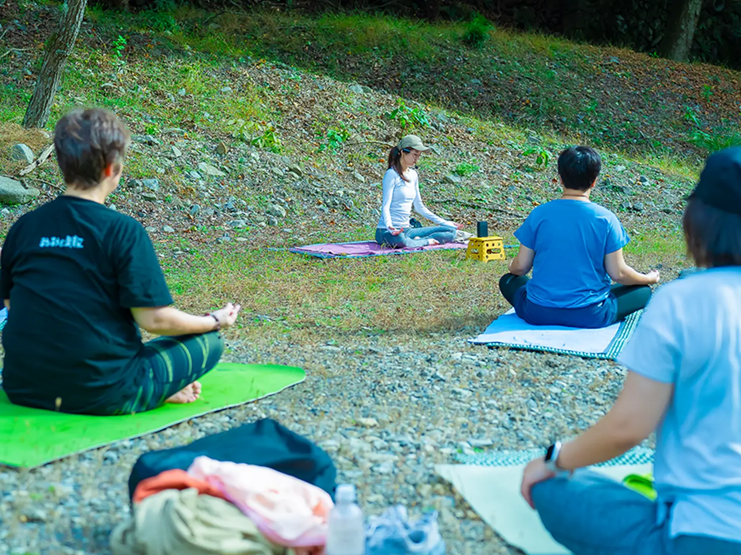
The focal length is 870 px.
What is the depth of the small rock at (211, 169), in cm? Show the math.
Opposite edges: (198, 164), (224, 176)
Physical size ≈ 38.2 cm
Size in pixels = √((224 − 198)² + (176 − 164)²) = 29 px
Depth = focal length × physical size / size in pixels = 870 × 38.2 / 29 = 1146.0 cm
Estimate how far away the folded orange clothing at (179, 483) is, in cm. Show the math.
Opposite edges: (132, 497), (223, 492)
Physical size ≈ 26.8 cm
Size in pixels = √((223 − 132)² + (497 − 492)²) = 91 px
Depth = focal length × physical size / size in pixels = 870 × 26.8 / 91 = 256.2 cm
